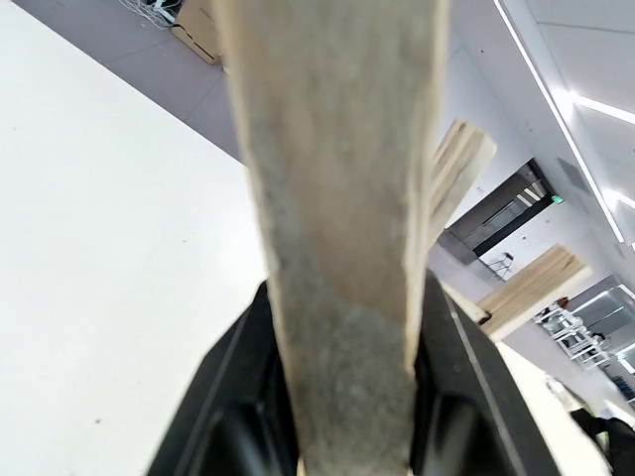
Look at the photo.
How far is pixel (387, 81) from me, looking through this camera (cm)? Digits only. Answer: 4.5
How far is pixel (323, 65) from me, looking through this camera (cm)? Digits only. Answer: 4.4
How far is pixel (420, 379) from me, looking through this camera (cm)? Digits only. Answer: 5.5
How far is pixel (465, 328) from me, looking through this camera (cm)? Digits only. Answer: 6.2
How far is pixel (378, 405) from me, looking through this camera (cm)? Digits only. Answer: 5.8
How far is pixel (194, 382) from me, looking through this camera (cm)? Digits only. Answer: 5.6
